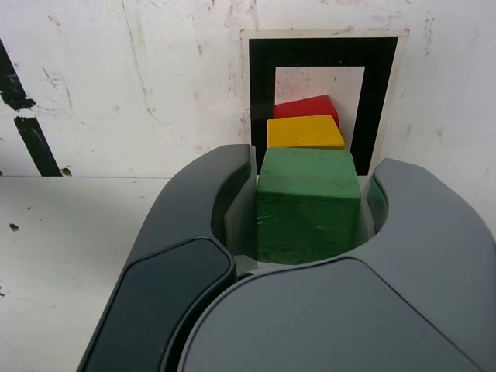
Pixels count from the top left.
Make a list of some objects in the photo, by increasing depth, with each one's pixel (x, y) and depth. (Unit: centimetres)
yellow block: [315, 132]; 17.2 cm
red block: [322, 105]; 20.7 cm

